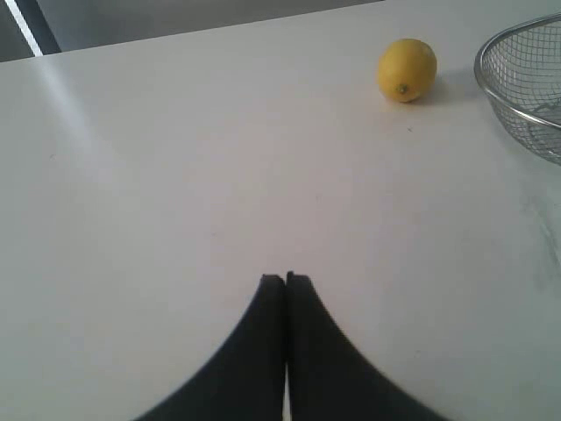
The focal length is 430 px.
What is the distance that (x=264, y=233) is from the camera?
32.4 cm

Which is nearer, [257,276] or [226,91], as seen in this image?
[257,276]

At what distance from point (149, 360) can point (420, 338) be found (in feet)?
0.518

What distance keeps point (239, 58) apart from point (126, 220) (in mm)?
311

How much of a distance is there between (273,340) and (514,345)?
0.680 feet

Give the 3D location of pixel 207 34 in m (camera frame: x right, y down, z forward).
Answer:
(-0.111, -0.242, 0.671)

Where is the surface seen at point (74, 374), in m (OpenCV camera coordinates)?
(-0.120, 0.107, 0.256)

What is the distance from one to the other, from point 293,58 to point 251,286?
0.358 meters

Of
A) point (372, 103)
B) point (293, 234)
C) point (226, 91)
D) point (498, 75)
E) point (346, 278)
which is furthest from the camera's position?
point (226, 91)

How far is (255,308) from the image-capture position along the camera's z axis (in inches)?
3.74

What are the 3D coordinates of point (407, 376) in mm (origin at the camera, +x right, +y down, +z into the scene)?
(68, 98, 231)

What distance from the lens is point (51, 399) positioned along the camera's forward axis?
245mm

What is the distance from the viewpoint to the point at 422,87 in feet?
1.360

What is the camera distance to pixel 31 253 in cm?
33.9

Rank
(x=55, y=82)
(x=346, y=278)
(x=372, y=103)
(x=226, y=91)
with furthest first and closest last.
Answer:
1. (x=55, y=82)
2. (x=226, y=91)
3. (x=372, y=103)
4. (x=346, y=278)

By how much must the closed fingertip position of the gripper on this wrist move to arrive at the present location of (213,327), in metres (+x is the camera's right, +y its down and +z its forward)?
(-0.042, 0.053, 0.149)

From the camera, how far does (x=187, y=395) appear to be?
0.215ft

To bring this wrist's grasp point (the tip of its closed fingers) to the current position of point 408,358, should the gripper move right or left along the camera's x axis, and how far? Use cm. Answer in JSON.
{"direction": "right", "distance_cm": 6.9}

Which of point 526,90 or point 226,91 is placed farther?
point 226,91

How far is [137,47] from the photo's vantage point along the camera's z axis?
667mm

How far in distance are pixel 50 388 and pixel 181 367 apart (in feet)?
0.248

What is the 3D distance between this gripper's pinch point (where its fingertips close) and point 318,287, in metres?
0.166

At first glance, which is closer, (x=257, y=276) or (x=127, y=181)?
(x=257, y=276)

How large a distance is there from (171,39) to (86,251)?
0.445 meters

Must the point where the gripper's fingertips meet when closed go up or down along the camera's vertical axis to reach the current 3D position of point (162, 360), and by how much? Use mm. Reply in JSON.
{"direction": "down", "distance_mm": 68}

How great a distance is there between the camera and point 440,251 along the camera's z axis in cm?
29.1

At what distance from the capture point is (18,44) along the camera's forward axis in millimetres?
947
